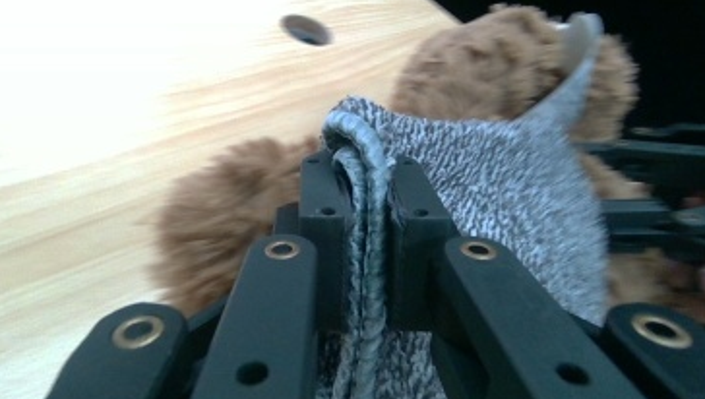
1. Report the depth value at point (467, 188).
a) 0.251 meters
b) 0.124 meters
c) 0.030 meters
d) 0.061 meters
b
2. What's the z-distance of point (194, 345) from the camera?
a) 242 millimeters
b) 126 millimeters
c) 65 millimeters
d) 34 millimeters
c
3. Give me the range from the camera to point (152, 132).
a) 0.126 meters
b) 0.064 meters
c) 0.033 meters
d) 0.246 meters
d
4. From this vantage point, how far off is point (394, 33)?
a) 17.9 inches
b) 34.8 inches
a
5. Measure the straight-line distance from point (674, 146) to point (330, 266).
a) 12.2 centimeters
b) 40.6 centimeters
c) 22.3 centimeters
c
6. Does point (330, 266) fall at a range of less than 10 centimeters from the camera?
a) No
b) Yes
b
